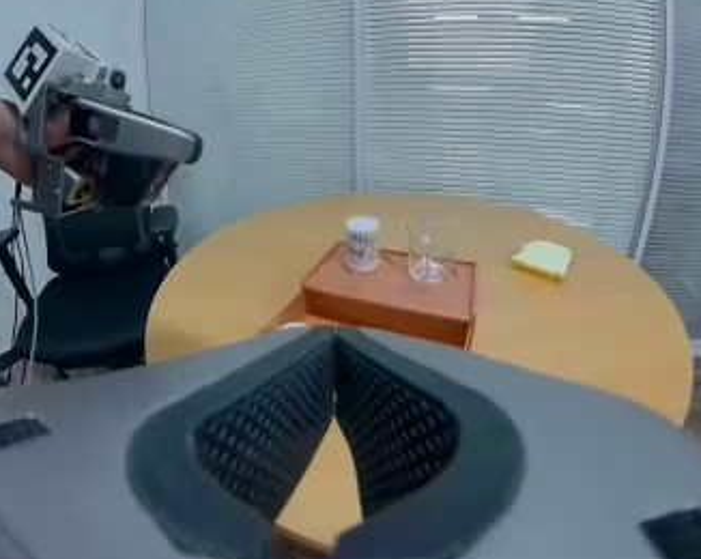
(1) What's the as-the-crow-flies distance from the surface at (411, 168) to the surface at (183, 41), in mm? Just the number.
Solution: 1175
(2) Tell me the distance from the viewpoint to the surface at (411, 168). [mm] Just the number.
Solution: 1133
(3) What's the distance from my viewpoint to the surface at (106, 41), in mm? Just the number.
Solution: 1039
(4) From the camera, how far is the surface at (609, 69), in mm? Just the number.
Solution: 763
